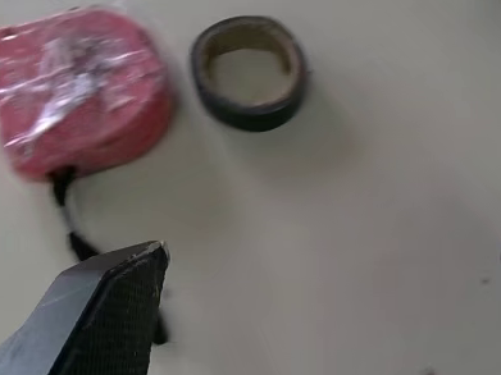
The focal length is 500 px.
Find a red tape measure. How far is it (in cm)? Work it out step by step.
Pixel: (73, 85)
Opposite edges: (5, 153), (172, 109)
Size in the image = √((172 - 5)² + (153 - 109)²) = 173 px
Physical size ≈ 5.4 cm
Depth = focal length × physical size / size in the image = 500 × 5.4 / 173 = 15.6 cm
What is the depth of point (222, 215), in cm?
16.6
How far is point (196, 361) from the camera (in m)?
0.147
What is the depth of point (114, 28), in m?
0.170
